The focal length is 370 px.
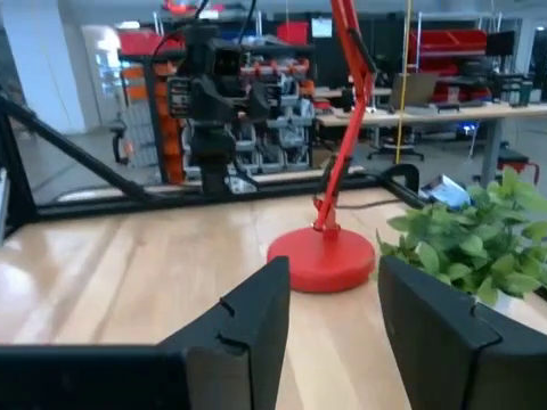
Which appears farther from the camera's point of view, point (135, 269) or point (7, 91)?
point (7, 91)

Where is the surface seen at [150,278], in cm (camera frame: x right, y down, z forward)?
(-16.2, 9.8, 50.2)

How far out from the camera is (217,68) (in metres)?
0.565

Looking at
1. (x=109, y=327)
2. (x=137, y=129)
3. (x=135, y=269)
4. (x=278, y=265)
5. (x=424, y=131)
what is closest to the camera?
(x=278, y=265)

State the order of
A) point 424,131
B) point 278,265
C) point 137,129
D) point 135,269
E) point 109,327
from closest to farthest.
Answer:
point 278,265 < point 109,327 < point 135,269 < point 137,129 < point 424,131

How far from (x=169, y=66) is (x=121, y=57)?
0.353m

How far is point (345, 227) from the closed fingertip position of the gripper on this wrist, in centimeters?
51.6

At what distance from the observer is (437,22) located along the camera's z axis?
451.6cm

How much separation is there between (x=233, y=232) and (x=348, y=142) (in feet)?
0.803

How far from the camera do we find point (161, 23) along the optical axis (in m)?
3.488

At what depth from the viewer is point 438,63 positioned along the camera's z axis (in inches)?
145.10

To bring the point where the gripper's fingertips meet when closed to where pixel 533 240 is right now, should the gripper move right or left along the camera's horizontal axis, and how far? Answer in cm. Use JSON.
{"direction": "right", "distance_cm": 19.2}

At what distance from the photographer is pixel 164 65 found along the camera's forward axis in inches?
93.56

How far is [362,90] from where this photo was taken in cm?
52.8

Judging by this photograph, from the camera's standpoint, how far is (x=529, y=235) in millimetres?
286

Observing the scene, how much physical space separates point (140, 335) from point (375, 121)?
7.089 ft

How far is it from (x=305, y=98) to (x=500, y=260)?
80.26 inches

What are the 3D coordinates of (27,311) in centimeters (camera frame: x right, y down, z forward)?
(-28.8, 12.5, 44.9)

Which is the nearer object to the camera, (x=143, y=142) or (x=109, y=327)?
(x=109, y=327)

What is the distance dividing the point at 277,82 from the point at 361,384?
201.0 centimetres

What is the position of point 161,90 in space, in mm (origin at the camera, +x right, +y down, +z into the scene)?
(-721, -741, 2433)

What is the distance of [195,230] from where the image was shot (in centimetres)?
63.9

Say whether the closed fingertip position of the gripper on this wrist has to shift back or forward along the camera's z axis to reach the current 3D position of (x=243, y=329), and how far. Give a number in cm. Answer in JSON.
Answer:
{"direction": "back", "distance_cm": 4.4}

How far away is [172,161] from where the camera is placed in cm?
263.3

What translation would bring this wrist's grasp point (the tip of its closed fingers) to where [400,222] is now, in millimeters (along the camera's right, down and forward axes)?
(90, -4, 198)

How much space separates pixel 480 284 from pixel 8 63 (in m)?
5.674

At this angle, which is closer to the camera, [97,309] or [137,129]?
[97,309]
